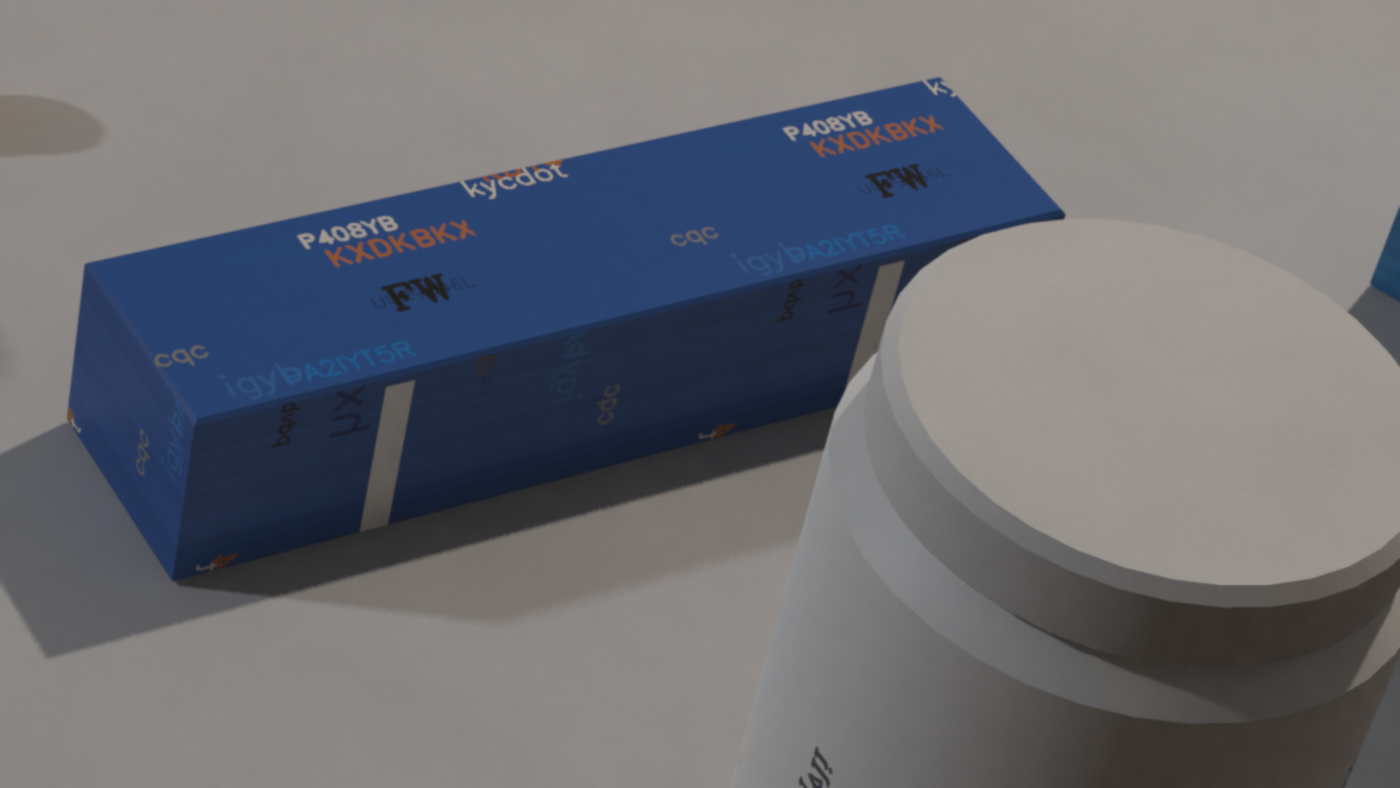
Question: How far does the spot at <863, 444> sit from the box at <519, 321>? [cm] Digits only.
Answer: 16.6

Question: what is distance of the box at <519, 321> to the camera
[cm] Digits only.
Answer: 70.6

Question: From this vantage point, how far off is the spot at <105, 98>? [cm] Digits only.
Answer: 79.3

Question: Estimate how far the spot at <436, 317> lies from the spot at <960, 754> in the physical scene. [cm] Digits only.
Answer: 19.2

